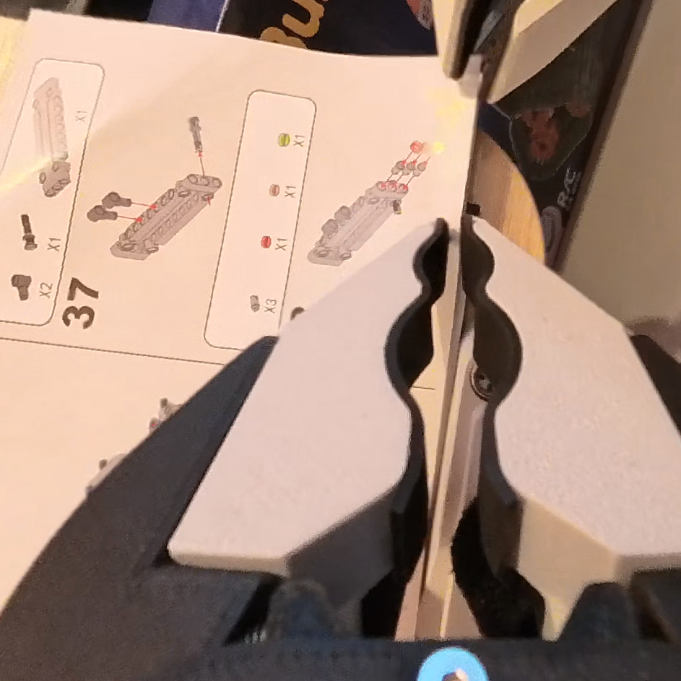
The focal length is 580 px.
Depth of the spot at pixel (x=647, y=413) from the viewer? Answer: About 7.5 cm from the camera.
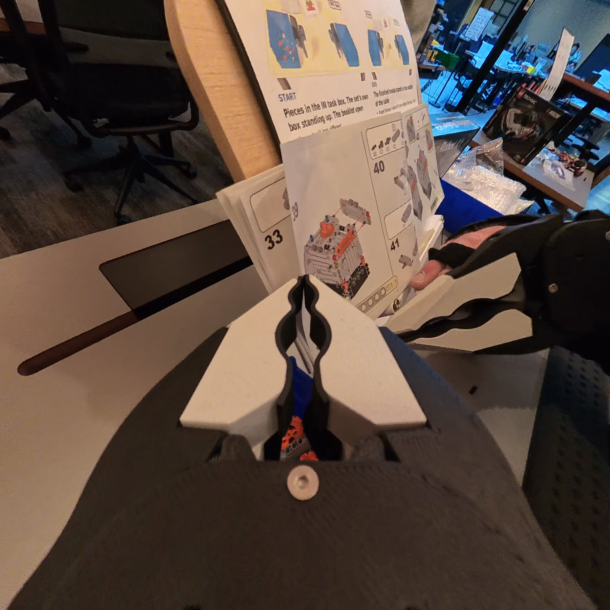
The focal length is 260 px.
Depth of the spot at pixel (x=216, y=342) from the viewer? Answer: About 8.8 cm from the camera.
